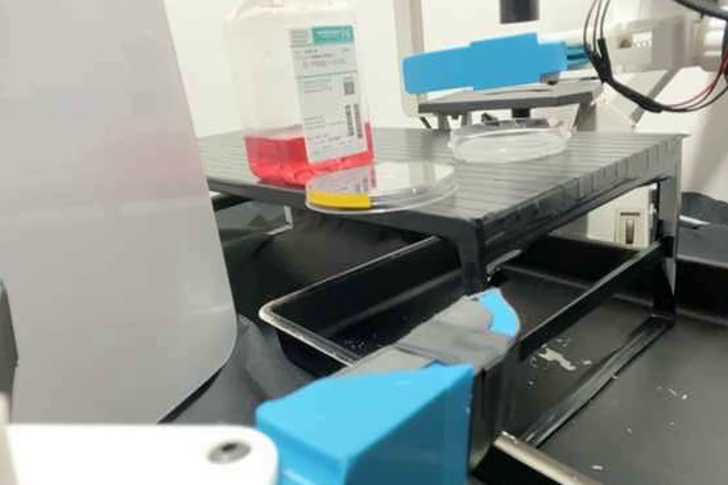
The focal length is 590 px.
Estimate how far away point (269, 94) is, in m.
0.392
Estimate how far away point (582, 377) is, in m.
0.416
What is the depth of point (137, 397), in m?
0.391
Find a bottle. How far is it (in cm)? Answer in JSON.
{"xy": [292, 36], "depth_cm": 37.3}
